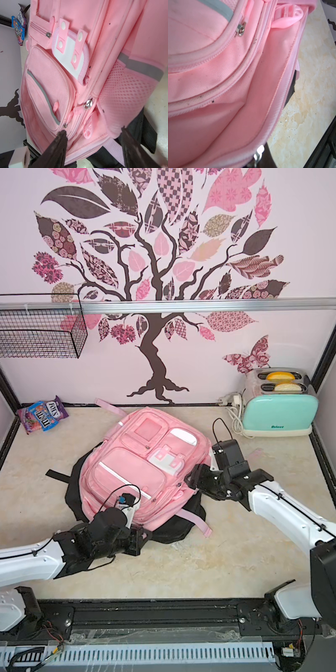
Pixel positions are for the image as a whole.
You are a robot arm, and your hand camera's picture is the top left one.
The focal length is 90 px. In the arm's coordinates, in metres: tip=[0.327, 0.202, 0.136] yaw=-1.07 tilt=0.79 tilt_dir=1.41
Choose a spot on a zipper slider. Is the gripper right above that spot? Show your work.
Zipper slider: pixel (87, 104)
Spot straight below the gripper: (112, 122)
Error right in the image ≈ -0.044 m
Error up in the image ≈ 0.016 m
Image right, in the arm's axes = (cos(yaw), sin(yaw)) = (cos(-1.07), sin(-1.07)) = (0.480, -0.877)
Image up, in the arm's axes = (-sin(yaw), cos(yaw)) = (0.877, 0.480)
Move = error right · image right + error up · image up = -0.044 · (0.480, -0.877) + 0.016 · (0.877, 0.480) = (-0.007, 0.046) m
Goal = tip + move = (0.327, 0.202) + (-0.007, 0.046) = (0.320, 0.248) m
Distance to move = √((-0.007)² + 0.046²) = 0.047 m
Lined up (within 0.02 m)? 0.047 ≥ 0.02, so no
